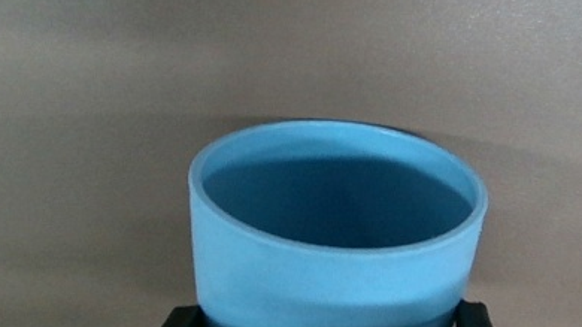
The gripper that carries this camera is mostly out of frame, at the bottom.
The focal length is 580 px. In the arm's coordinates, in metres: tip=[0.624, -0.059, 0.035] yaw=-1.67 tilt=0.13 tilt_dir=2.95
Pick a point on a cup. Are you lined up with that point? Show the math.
Cup: pixel (336, 229)
Spot straight below the gripper: (329, 326)
Offset right in the picture ~ 0.001 m
Offset up in the picture ~ 0.015 m
Picture right, in the arm's axes = (cos(yaw), sin(yaw)) = (cos(-1.67), sin(-1.67)) = (-0.099, -0.995)
Picture up, in the arm's axes = (-sin(yaw), cos(yaw)) = (0.995, -0.099)
Move = offset right * picture right + offset up * picture up = 0.001 * (-0.099, -0.995) + 0.015 * (0.995, -0.099) = (0.015, -0.002) m
Target = tip + move = (0.624, -0.059) + (0.015, -0.002) = (0.639, -0.061) m
Distance to move = sqrt(0.015**2 + (-0.002)**2) = 0.015 m
Lined up (within 0.02 m)? 0.015 < 0.02, so yes
